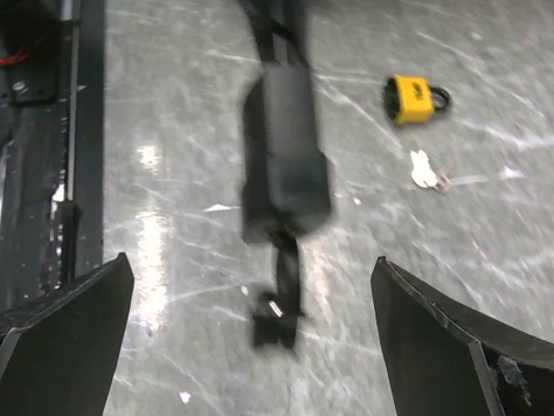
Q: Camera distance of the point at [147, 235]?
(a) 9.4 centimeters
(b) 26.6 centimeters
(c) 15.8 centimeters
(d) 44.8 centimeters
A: (d)
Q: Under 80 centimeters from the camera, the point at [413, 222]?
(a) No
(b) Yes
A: (b)
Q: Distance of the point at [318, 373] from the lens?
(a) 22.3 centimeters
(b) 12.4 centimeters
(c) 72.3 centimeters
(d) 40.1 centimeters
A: (d)
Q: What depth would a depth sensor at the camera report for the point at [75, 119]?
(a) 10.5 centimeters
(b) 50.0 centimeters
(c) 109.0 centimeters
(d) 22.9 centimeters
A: (b)
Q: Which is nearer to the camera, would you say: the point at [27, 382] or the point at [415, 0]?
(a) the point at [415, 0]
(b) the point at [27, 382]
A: (b)
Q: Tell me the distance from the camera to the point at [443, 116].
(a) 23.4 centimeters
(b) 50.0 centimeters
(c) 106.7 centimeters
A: (b)
